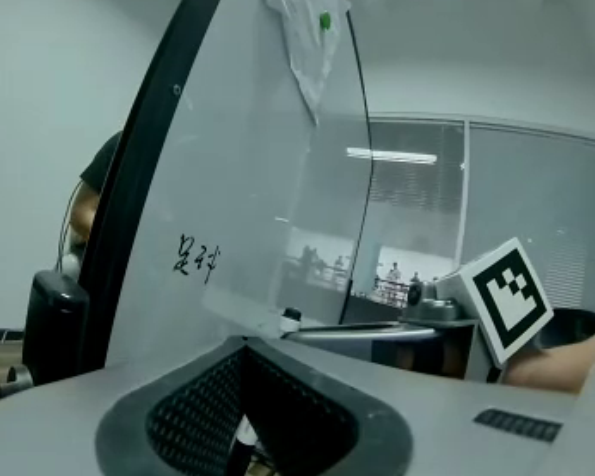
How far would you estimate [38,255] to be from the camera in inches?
49.66

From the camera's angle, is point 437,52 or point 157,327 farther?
point 437,52

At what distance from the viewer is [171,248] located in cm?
14.5

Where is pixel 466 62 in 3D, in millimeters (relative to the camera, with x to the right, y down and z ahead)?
(1448, -1356, 1739)

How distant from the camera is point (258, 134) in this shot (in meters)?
0.214

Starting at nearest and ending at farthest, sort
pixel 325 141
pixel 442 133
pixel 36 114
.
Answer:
1. pixel 325 141
2. pixel 36 114
3. pixel 442 133

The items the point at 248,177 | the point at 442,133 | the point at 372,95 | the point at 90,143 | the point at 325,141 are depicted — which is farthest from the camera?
the point at 372,95

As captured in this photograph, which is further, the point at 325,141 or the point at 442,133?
the point at 442,133

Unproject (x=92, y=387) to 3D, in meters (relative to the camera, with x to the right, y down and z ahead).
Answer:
(-0.056, 0.045, 0.055)

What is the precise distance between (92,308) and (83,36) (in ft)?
7.457

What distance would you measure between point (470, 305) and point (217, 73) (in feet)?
0.745

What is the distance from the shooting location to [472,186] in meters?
1.681

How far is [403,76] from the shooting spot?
1.941 m

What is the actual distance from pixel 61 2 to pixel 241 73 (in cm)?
224.2

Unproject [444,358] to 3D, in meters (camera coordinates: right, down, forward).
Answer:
(0.102, 0.082, 0.168)

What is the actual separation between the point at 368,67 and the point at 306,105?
2297 mm

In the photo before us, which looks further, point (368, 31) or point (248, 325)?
point (368, 31)

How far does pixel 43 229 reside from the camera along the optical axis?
4.153 ft

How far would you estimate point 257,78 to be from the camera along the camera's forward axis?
192mm

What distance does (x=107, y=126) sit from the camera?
152.2 cm

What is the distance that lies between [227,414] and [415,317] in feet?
0.592

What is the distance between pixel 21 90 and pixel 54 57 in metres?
0.334

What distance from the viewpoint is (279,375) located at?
86 millimetres
